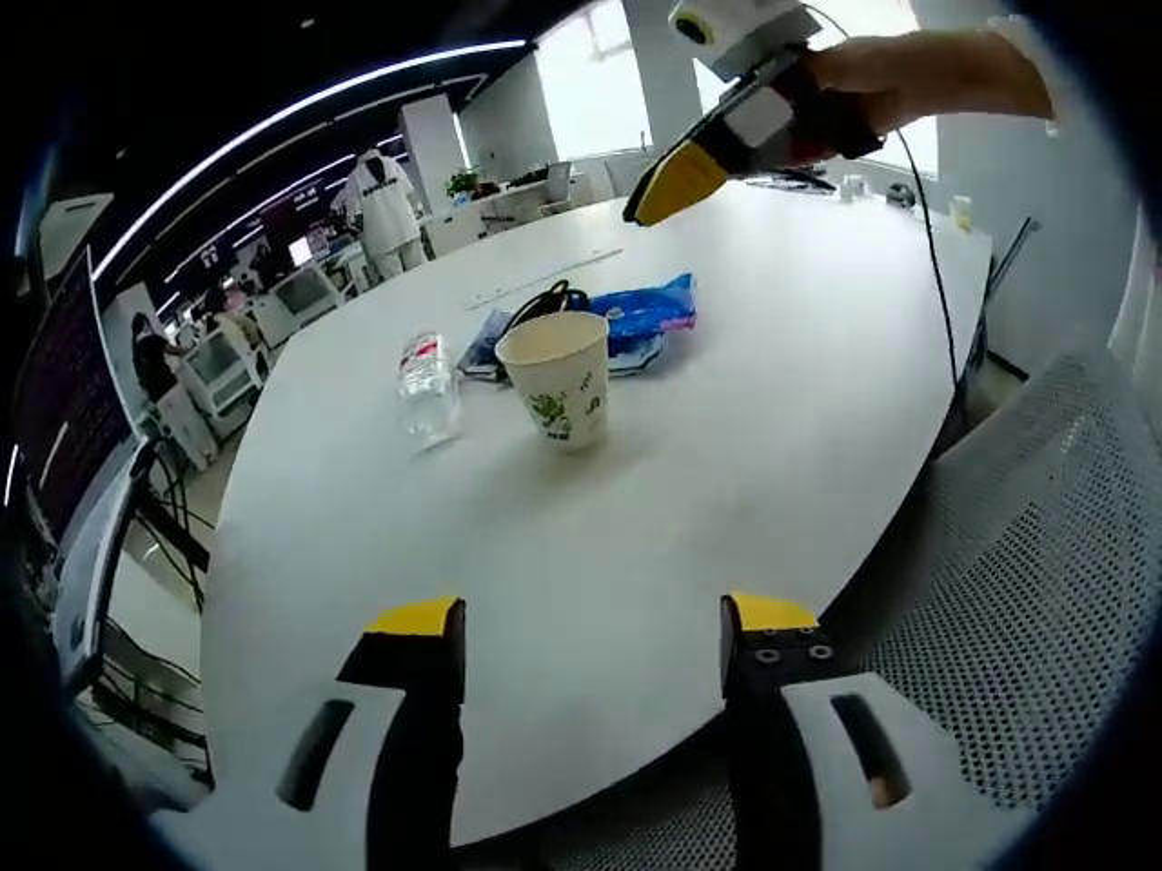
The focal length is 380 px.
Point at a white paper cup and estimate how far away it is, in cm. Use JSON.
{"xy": [563, 381], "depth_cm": 22.9}
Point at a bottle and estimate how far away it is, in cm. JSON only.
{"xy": [429, 398], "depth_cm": 29.7}
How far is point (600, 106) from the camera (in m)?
2.93
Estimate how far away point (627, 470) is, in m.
0.25
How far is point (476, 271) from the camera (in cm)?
72.4
